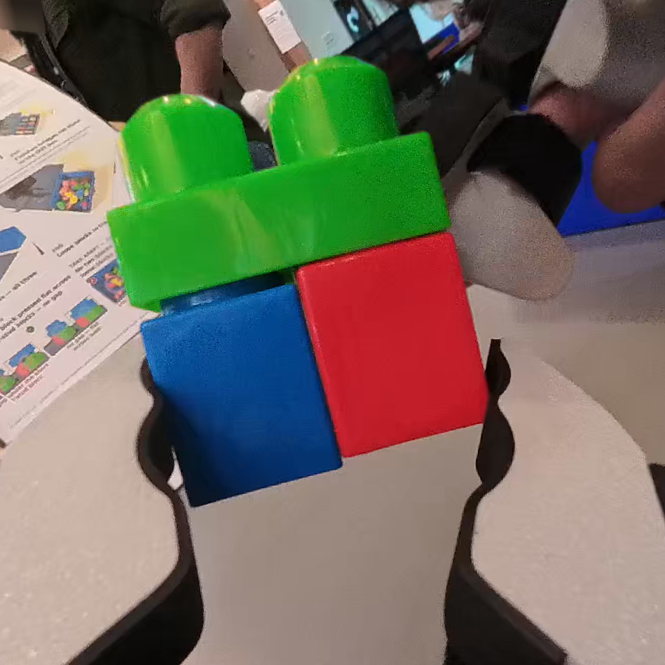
Q: Tell me which of the spot at pixel 96,339 and the spot at pixel 655,630 is more distant from the lens.
A: spot at pixel 96,339
Q: Tell me the distance from the viewpoint to the spot at pixel 558,494. (Unit: centimeters) Round it. Digits only.
A: 8
Q: Tell me if the spot at pixel 312,72 is beyond 4.8 centimeters from the camera.
A: Yes.
Q: More than 80 centimeters between the camera and the spot at pixel 87,148?
A: No.
Q: Kindly provide the distance between the spot at pixel 484,169 and the spot at pixel 558,494. (Unit: centimeters) Round it. Digits only.
A: 12
